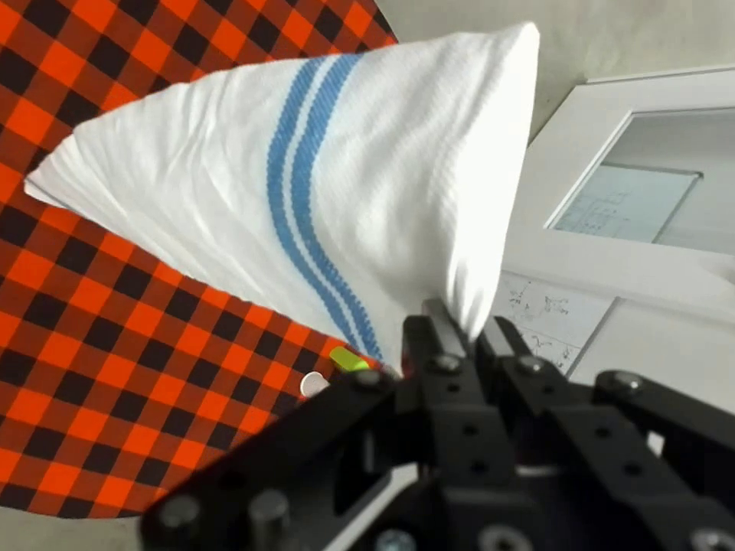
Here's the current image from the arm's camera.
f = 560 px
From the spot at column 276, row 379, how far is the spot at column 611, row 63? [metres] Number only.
2.227
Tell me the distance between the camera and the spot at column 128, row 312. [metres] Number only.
0.770
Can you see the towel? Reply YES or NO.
YES
